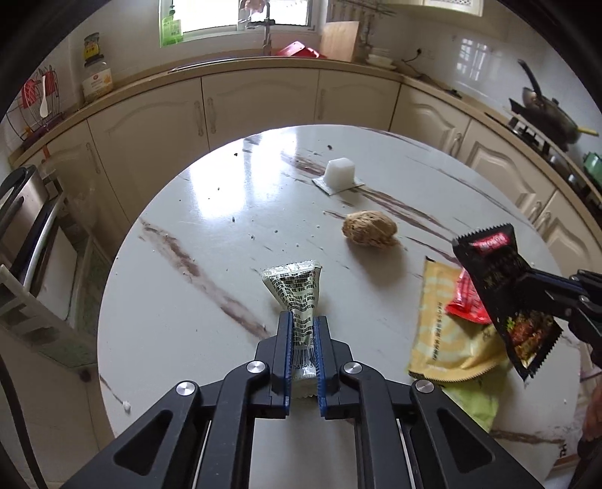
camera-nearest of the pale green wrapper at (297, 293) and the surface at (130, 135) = pale green wrapper at (297, 293)
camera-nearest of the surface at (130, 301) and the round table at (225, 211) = surface at (130, 301)
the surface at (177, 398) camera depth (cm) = 6
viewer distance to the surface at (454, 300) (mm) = 141
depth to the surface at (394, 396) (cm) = 7
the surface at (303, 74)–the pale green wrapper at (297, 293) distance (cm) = 81
